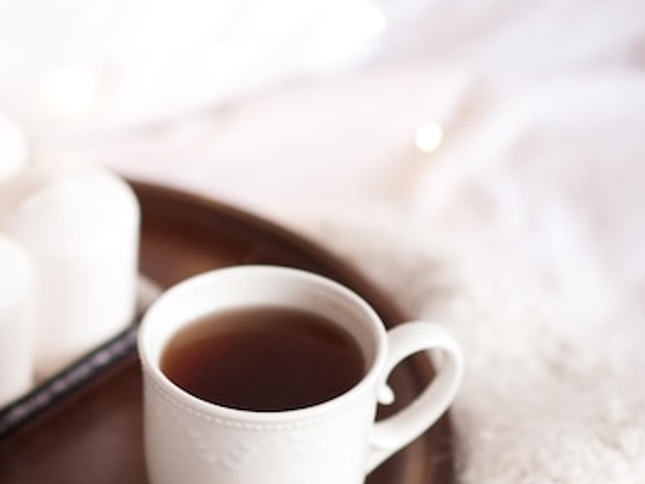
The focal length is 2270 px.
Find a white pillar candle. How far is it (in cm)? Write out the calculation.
Pixel: (74, 255)
Opposite edges: (62, 165), (86, 351)
Apparent span = √((86 - 62)² + (351 - 165)²) = 188 px
Physical span ≈ 7.8 cm
Distance = focal length × physical span / apparent span = 2270 × 7.8 / 188 = 94.2 cm
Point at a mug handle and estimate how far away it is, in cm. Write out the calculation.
Pixel: (430, 393)
Opposite edges: (367, 474), (440, 327)
Apparent span = √((440 - 367)² + (474 - 327)²) = 164 px
Physical span ≈ 6.3 cm
Distance = focal length × physical span / apparent span = 2270 × 6.3 / 164 = 87.2 cm
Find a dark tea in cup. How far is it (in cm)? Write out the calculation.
Pixel: (265, 358)
Opposite edges: (162, 358), (365, 360)
Apparent span = √((365 - 162)² + (360 - 358)²) = 203 px
Physical span ≈ 7.6 cm
Distance = focal length × physical span / apparent span = 2270 × 7.6 / 203 = 85.0 cm
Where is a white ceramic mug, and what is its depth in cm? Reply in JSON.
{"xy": [276, 458], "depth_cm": 81.4}
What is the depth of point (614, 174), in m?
1.19
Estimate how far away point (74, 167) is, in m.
0.97
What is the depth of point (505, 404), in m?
0.96
